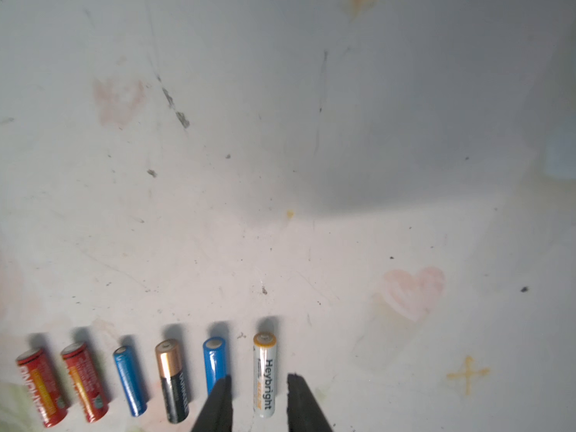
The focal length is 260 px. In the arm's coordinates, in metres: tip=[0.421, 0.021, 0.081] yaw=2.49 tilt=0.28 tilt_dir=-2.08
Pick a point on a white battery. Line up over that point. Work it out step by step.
White battery: at (266, 349)
Going straight down, the gripper lands at: (256, 302)
Error right in the picture ≈ 0.006 m
Error up in the picture ≈ -0.022 m
Picture right, in the arm's axes = (cos(yaw), sin(yaw)) = (cos(2.49), sin(2.49)) = (-0.795, 0.606)
Picture up, in the arm's axes = (-sin(yaw), cos(yaw)) = (-0.606, -0.795)
Move = error right * picture right + error up * picture up = 0.006 * (-0.795, 0.606) + (-0.022) * (-0.606, -0.795) = (0.009, 0.021) m
Target = tip + move = (0.421, 0.021) + (0.009, 0.021) = (0.430, 0.042) m
Length of the move = sqrt(0.009^2 + 0.021^2) = 0.023 m
Already lined up (within 0.02 m)? 0.023 >= 0.02, so no
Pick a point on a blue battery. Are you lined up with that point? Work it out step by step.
Blue battery: at (124, 353)
Going straight down, the gripper lands at: (256, 302)
Error right in the picture ≈ -0.083 m
Error up in the picture ≈ -0.030 m
Picture right, in the arm's axes = (cos(yaw), sin(yaw)) = (cos(2.49), sin(2.49)) = (-0.795, 0.606)
Picture up, in the arm's axes = (-sin(yaw), cos(yaw)) = (-0.606, -0.795)
Move = error right * picture right + error up * picture up = -0.083 * (-0.795, 0.606) + (-0.030) * (-0.606, -0.795) = (0.084, -0.026) m
Target = tip + move = (0.421, 0.021) + (0.084, -0.026) = (0.505, -0.005) m
Length of the move = sqrt(0.084^2 + (-0.026)^2) = 0.088 m
Lined up (within 0.02 m)? 0.088 >= 0.02, so no
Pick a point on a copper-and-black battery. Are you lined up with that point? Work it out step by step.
Copper-and-black battery: at (168, 349)
Going straight down, the gripper lands at: (256, 302)
Error right in the picture ≈ -0.053 m
Error up in the picture ≈ -0.024 m
Picture right, in the arm's axes = (cos(yaw), sin(yaw)) = (cos(2.49), sin(2.49)) = (-0.795, 0.606)
Picture up, in the arm's axes = (-sin(yaw), cos(yaw)) = (-0.606, -0.795)
Move = error right * picture right + error up * picture up = -0.053 * (-0.795, 0.606) + (-0.024) * (-0.606, -0.795) = (0.057, -0.013) m
Target = tip + move = (0.421, 0.021) + (0.057, -0.013) = (0.478, 0.008) m
Length of the move = sqrt(0.057^2 + (-0.013)^2) = 0.058 m
Lined up (within 0.02 m)? 0.058 >= 0.02, so no
